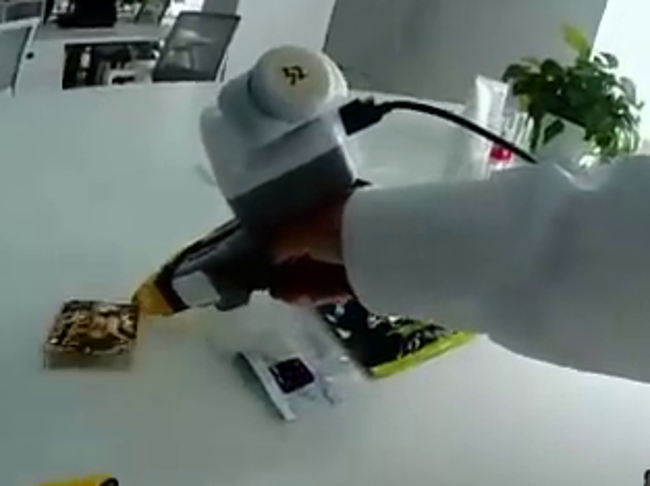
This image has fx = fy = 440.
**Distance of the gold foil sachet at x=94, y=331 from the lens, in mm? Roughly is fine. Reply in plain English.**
It's about 263 millimeters away.

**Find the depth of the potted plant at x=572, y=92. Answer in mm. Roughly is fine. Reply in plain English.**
It's roughly 889 millimeters from the lens.

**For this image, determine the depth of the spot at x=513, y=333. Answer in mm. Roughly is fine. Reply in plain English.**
Maybe 171 millimeters.

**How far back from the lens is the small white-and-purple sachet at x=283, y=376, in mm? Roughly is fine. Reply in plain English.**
265 millimeters, roughly.

